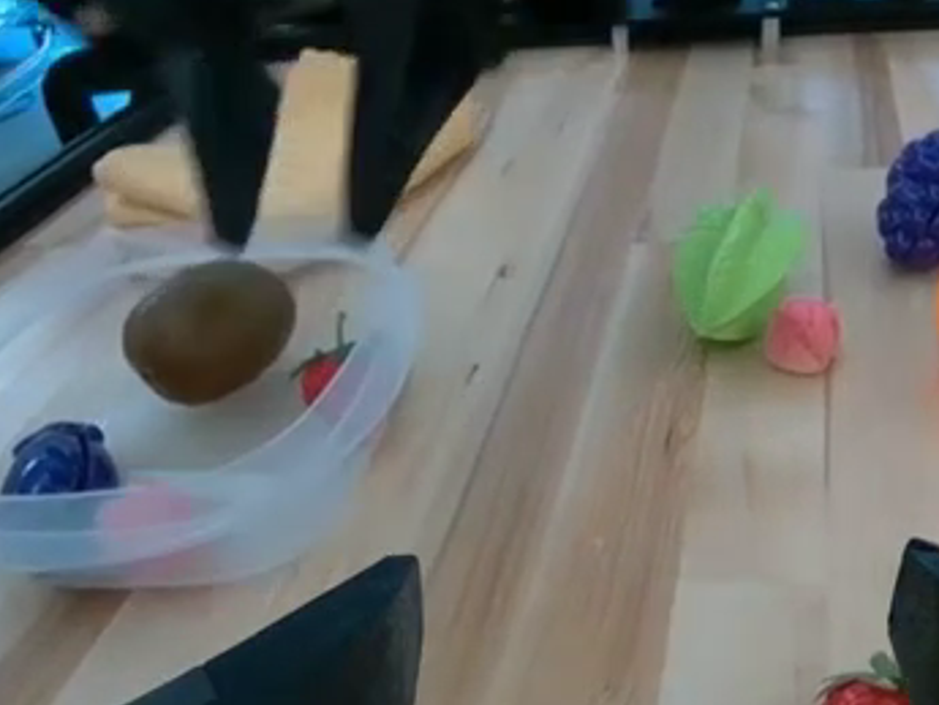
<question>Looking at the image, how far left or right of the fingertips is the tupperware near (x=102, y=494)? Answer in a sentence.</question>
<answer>Centering the tool tip on the tupperware near (x=102, y=494) calls for a sideways translation of 5.6 in to the left.</answer>
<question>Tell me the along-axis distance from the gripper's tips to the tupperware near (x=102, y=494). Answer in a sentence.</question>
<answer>Depth-wise, along the approach, the tupperware near (x=102, y=494) lies in front of the fingers by 5.2 in.</answer>
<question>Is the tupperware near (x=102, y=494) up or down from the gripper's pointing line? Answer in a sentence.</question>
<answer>To aim directly at the tupperware near (x=102, y=494), the end effector must shift, in its own frame, down.</answer>
